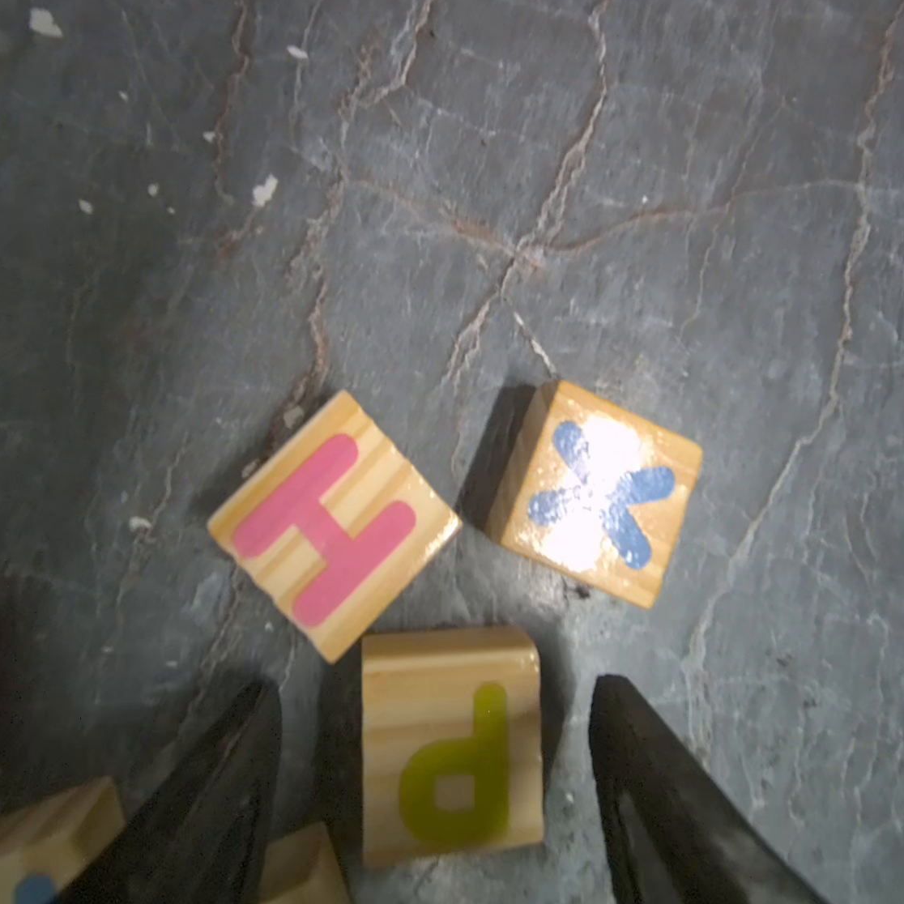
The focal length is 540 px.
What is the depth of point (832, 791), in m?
0.114
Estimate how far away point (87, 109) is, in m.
0.099
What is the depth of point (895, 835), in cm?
11.6
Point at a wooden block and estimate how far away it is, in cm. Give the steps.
Position in the image: (338, 521)
Opposite edges: (267, 593), (406, 460)
Size in the image = sqrt((406 - 267)^2 + (593 - 460)^2) = 192 px
True size: about 2.9 cm
Distance = focal length * true size / size in the image = 540 * 2.9 / 192 = 8.2 cm
